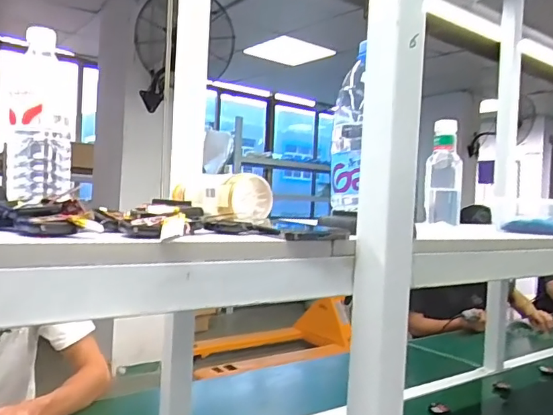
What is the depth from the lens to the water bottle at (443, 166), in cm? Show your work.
Edges: (446, 119), (440, 222)
Actual size across the line of sight: about 19.5 cm
Size in the image = sqrt((446 - 440)^2 + (222 - 119)^2) = 103 px
Focal length: about 510 px
Depth = focal length * actual size / size in the image = 510 * 19.5 / 103 = 96.6 cm
